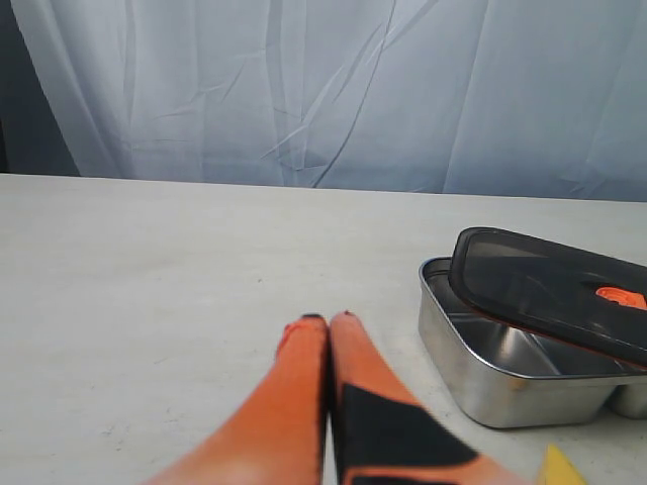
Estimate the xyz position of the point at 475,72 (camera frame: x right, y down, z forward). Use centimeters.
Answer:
(23.1, -22.2, 75.3)

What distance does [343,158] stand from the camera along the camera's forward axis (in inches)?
30.86

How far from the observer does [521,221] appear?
0.708 metres

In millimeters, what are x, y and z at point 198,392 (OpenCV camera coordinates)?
(-89, 124, 360)

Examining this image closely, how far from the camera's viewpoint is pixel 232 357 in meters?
0.395

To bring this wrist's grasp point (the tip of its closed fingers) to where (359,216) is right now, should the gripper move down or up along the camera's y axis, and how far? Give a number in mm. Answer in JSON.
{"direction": "up", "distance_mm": 36}

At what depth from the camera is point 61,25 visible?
63.0cm

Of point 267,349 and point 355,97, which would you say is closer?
point 267,349

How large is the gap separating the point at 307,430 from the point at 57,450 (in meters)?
0.308

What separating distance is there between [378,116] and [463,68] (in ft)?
0.469

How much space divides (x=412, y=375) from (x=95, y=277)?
304 mm

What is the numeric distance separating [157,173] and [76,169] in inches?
4.32

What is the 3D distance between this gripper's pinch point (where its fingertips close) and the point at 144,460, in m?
0.248

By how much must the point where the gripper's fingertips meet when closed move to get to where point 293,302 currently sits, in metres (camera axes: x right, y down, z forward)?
(-0.029, 0.046, 0.349)

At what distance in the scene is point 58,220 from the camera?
562 mm

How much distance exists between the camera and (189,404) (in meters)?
0.349

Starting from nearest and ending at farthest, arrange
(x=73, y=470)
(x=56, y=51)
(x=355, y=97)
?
(x=73, y=470) < (x=56, y=51) < (x=355, y=97)

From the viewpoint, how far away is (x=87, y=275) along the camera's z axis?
1.554ft

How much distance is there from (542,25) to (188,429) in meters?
0.713

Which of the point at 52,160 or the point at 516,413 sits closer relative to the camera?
the point at 516,413

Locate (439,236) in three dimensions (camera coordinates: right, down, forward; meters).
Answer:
(0.148, 0.022, 0.630)

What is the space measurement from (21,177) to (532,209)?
28.06 inches

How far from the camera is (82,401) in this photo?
1.127ft

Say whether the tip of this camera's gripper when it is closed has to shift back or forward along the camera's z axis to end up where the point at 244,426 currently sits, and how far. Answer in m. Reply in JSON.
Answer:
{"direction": "back", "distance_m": 0.048}

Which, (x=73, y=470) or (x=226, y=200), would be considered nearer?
(x=73, y=470)

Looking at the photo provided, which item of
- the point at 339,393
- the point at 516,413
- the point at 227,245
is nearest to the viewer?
the point at 339,393

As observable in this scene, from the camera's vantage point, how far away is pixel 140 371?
1.222 feet
